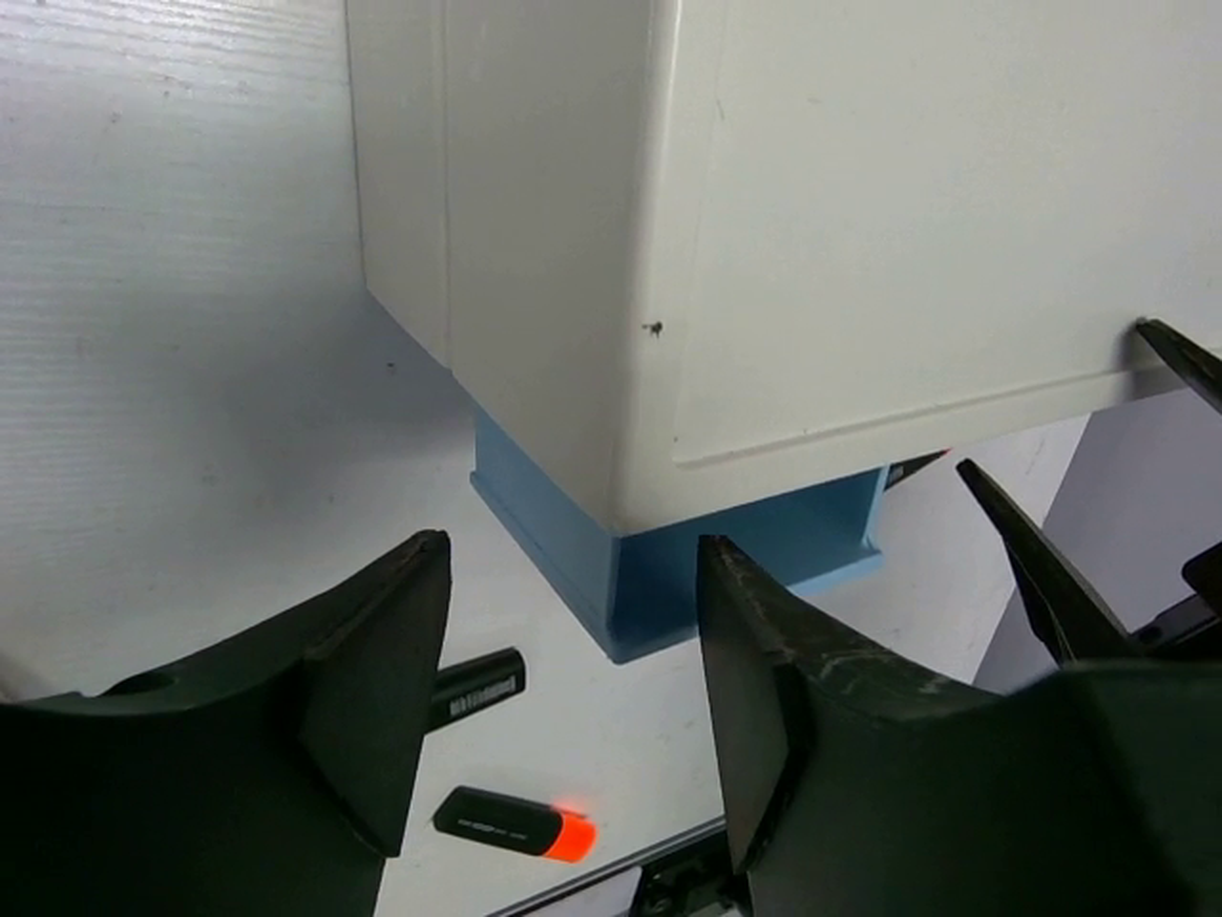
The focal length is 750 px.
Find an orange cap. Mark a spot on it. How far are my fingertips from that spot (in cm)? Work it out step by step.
Where the fingertips would meet: pixel (569, 550), depth: about 14.9 cm
Orange cap: pixel (575, 841), depth: about 42.4 cm
Forward = object depth - fingertip depth = 42.4 - 14.9 = 27.5 cm
Right of the fingertips: about -0.7 cm
Down from the fingertips: about 19.7 cm
Straight-line distance = sqrt(forward^2 + right^2 + down^2) = sqrt(27.5^2 + (-0.7)^2 + 19.7^2) = 33.8 cm
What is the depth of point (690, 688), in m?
0.438
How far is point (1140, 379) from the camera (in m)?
0.199
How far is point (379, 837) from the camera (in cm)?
10.5
